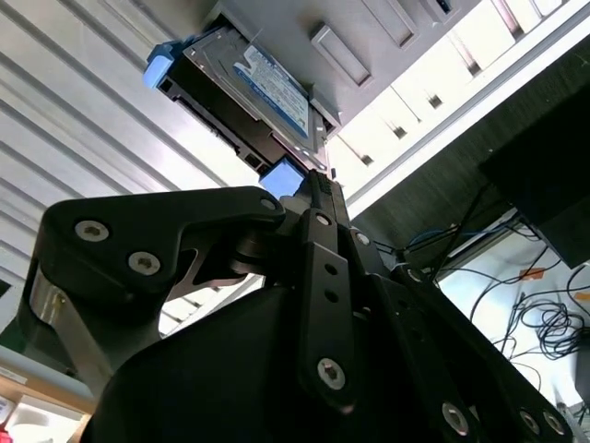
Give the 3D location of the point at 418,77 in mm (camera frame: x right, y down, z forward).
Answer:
(107, -122, 313)

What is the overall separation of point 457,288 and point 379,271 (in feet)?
4.672

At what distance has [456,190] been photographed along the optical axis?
1.306 m

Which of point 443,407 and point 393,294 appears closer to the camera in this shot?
point 443,407

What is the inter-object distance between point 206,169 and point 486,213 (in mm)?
1231

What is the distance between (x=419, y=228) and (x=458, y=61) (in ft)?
3.819

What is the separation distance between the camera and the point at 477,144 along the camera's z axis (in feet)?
3.960

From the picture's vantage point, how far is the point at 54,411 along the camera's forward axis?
2.130 feet

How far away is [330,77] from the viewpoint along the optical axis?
0.998 ft

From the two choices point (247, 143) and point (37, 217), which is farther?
point (37, 217)

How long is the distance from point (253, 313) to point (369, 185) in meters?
0.311

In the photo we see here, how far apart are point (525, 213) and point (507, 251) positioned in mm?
330

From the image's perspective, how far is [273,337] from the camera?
74 mm

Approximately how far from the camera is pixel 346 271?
94 millimetres

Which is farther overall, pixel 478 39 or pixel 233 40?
pixel 478 39

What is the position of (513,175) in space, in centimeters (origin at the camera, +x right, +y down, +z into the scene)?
(67.7, -13.4, 111.4)

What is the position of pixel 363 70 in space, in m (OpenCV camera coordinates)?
(0.057, -0.122, 0.297)

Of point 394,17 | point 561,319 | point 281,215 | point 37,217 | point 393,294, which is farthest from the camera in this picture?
point 561,319

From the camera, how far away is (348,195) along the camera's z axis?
14.82 inches

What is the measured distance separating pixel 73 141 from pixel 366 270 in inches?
13.74

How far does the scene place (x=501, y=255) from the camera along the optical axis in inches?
51.10

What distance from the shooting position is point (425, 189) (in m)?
1.307

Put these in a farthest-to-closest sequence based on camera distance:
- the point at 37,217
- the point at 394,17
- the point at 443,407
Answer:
1. the point at 37,217
2. the point at 394,17
3. the point at 443,407
